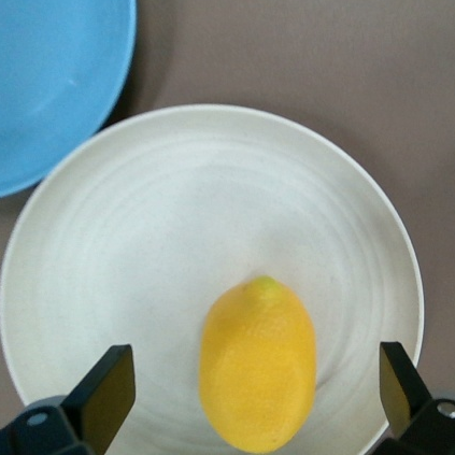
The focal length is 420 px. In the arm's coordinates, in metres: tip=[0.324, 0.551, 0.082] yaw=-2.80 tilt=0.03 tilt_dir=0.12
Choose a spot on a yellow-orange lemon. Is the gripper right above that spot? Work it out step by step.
Yellow-orange lemon: pixel (257, 365)
Where the gripper would land: (263, 315)
Gap right in the picture ≈ -0.002 m
Gap up in the picture ≈ -0.021 m
Picture right, in the arm's axes = (cos(yaw), sin(yaw)) = (cos(-2.80), sin(-2.80)) = (-0.942, -0.335)
Picture up, in the arm's axes = (-sin(yaw), cos(yaw)) = (0.335, -0.942)
Move = gap right × picture right + gap up × picture up = -0.002 × (-0.942, -0.335) + (-0.021) × (0.335, -0.942) = (-0.005, 0.020) m
Target = tip + move = (0.324, 0.551) + (-0.005, 0.020) = (0.319, 0.571) m
Distance to move = √((-0.005)² + 0.020²) = 0.021 m
Lined up (within 0.02 m)? 0.021 ≥ 0.02, so no
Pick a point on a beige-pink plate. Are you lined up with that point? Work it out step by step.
Beige-pink plate: pixel (153, 230)
Where the gripper would land: (263, 315)
Gap right in the picture ≈ -0.063 m
Gap up in the picture ≈ 0.034 m
Picture right, in the arm's axes = (cos(yaw), sin(yaw)) = (cos(-2.80), sin(-2.80)) = (-0.942, -0.335)
Picture up, in the arm's axes = (-sin(yaw), cos(yaw)) = (0.335, -0.942)
Move = gap right × picture right + gap up × picture up = -0.063 × (-0.942, -0.335) + 0.034 × (0.335, -0.942) = (0.071, -0.011) m
Target = tip + move = (0.324, 0.551) + (0.071, -0.011) = (0.395, 0.540) m
Distance to move = √(0.071² + (-0.011)²) = 0.072 m
Lined up (within 0.02 m)? 0.072 ≥ 0.02, so no
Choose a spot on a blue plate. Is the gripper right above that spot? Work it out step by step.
Blue plate: pixel (23, 56)
Where the gripper would land: (263, 315)
Gap right in the picture ≈ -0.133 m
Gap up in the picture ≈ 0.131 m
Picture right, in the arm's axes = (cos(yaw), sin(yaw)) = (cos(-2.80), sin(-2.80)) = (-0.942, -0.335)
Picture up, in the arm's axes = (-sin(yaw), cos(yaw)) = (0.335, -0.942)
Move = gap right × picture right + gap up × picture up = -0.133 × (-0.942, -0.335) + 0.131 × (0.335, -0.942) = (0.169, -0.079) m
Target = tip + move = (0.324, 0.551) + (0.169, -0.079) = (0.493, 0.472) m
Distance to move = √(0.169² + (-0.079)²) = 0.187 m
Lined up (within 0.02 m)? 0.187 ≥ 0.02, so no
